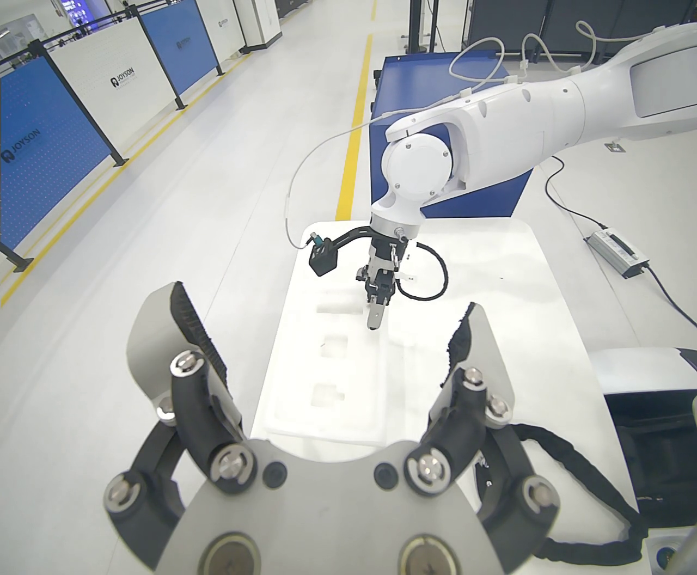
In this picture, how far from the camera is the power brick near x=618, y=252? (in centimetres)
119.6 centimetres.
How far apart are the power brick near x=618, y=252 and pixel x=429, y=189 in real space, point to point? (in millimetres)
About 1565 millimetres.
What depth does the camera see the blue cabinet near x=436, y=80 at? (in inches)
About 30.2 inches.
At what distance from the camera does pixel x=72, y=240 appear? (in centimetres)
Roughly 199.1 centimetres from the viewpoint.
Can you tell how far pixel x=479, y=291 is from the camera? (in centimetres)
About 56.0 centimetres.
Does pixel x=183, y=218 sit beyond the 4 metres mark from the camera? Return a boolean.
False
